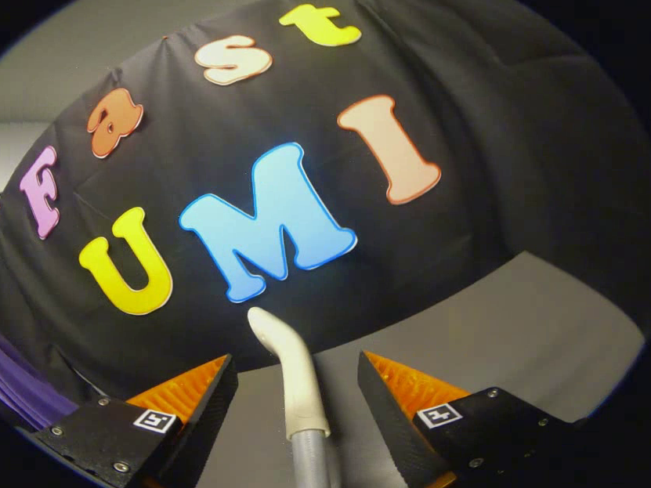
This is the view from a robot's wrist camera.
Point (209, 296) has a depth from the camera of 58.0 centimetres.
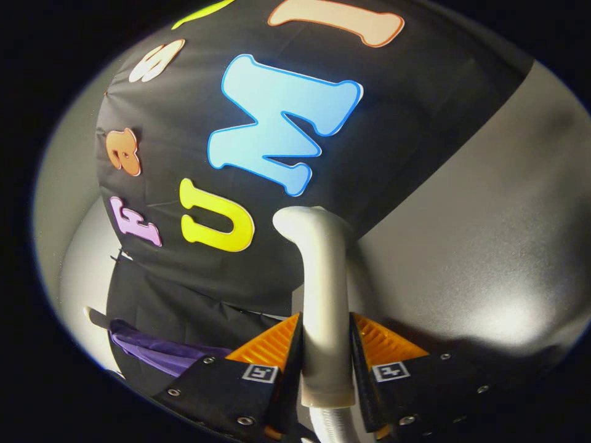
The bare grey panel near (497, 246) has a depth from the camera of 6.6 centimetres.
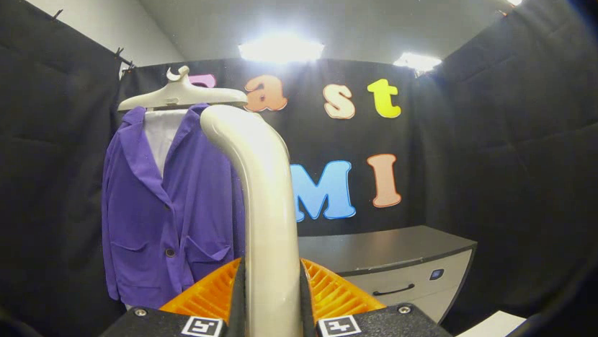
The tall upright steamer handle near (264, 213) has a depth from the camera of 12.7 centimetres.
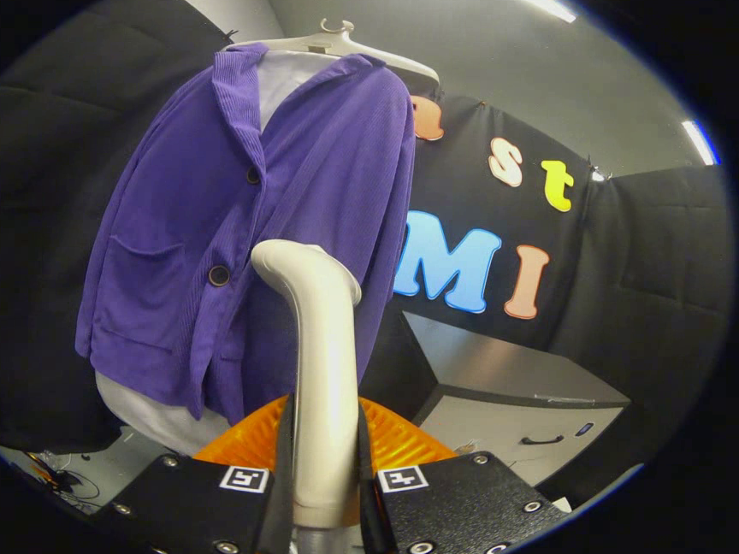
The white undershirt near (152, 416) has a depth from the camera of 24.5 centimetres.
